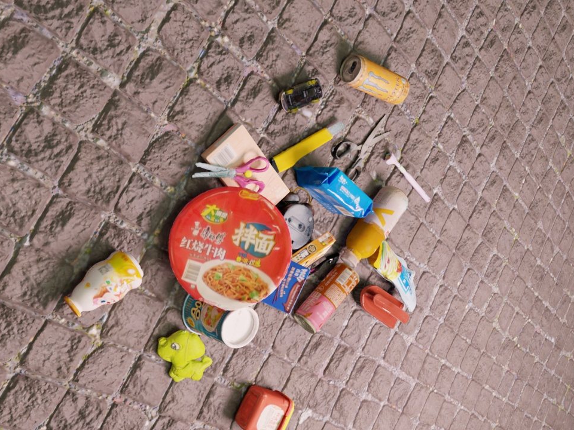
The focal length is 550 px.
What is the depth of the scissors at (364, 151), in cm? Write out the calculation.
Opposite edges: (388, 114), (345, 173)
Real size parallel to the image plane ≈ 14.7 cm
Size in pixels = √((388 − 345)² + (173 − 114)²) = 73 px
Distance from the camera = focal length × real size / size in pixels = 550 × 14.7 / 73 = 110.8 cm
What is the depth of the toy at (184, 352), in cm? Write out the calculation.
Opposite edges: (173, 332), (199, 380)
Real size parallel to the image plane ≈ 9.1 cm
Size in pixels = √((199 − 173)² + (380 − 332)²) = 55 px
Distance from the camera = focal length × real size / size in pixels = 550 × 9.1 / 55 = 91.0 cm
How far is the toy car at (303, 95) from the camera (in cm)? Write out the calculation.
Opposite edges: (280, 106), (321, 86)
Real size parallel to the image plane ≈ 8.0 cm
Size in pixels = √((321 − 280)² + (106 − 86)²) = 46 px
Distance from the camera = focal length × real size / size in pixels = 550 × 8.0 / 46 = 95.7 cm
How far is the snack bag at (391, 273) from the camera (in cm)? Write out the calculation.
Opposite edges: (372, 254), (415, 306)
Real size parallel to the image plane ≈ 14.8 cm
Size in pixels = √((415 − 372)² + (306 − 254)²) = 67 px
Distance from the camera = focal length × real size / size in pixels = 550 × 14.8 / 67 = 121.5 cm
